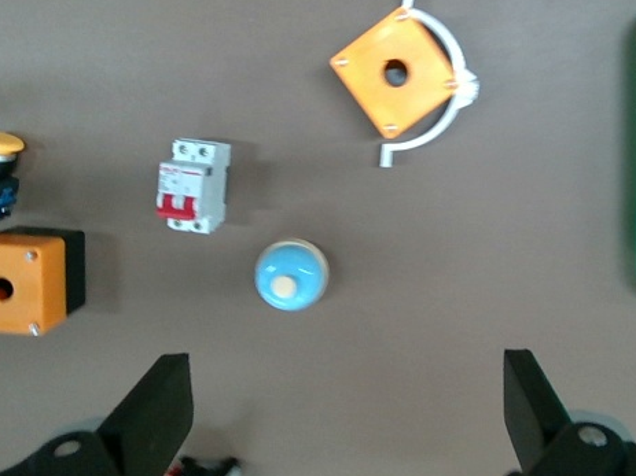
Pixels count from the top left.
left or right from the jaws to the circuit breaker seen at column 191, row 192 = left
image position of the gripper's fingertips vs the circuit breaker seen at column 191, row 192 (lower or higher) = lower
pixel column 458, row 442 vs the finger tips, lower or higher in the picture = lower
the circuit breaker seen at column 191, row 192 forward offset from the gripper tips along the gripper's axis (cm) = 26.7
